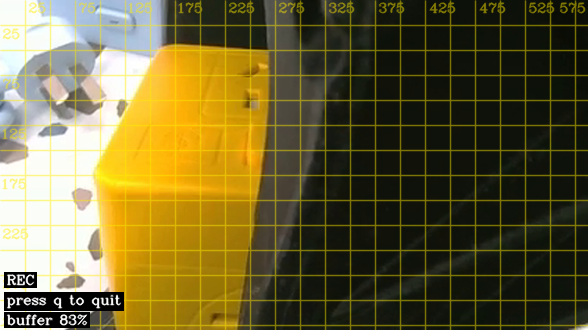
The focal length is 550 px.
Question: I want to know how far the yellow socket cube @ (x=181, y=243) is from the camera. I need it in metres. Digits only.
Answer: 0.087

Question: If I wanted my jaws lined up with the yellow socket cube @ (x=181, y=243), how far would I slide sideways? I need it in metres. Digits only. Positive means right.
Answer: -0.011

